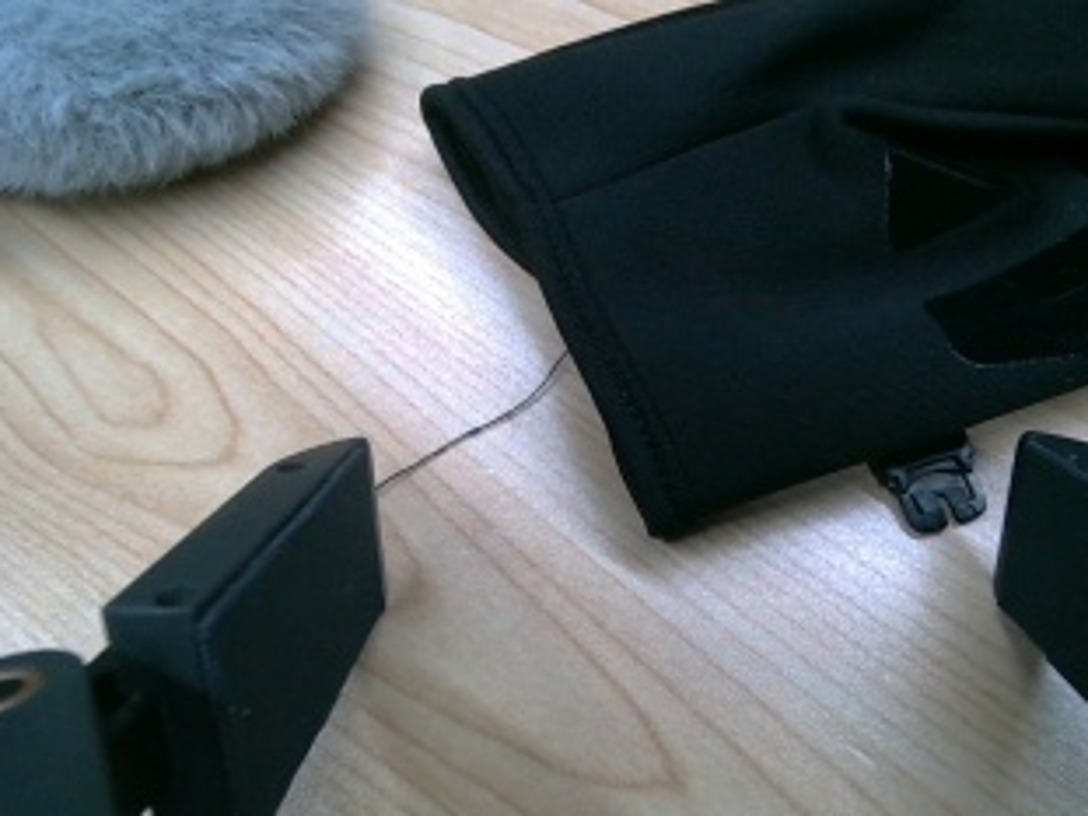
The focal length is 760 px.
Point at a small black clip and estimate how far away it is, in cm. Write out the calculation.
Position in the image: (928, 481)
Edges: (920, 454), (945, 523)
Apparent span = sqrt((945 - 920)^2 + (523 - 454)^2) = 73 px
Actual span ≈ 1.0 cm
Depth = focal length * actual span / apparent span = 760 * 1.0 / 73 = 10.4 cm
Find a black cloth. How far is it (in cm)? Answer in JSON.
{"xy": [876, 215], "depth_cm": 11.6}
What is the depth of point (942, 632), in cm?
9.8
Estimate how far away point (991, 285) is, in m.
0.113
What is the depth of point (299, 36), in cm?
13.6
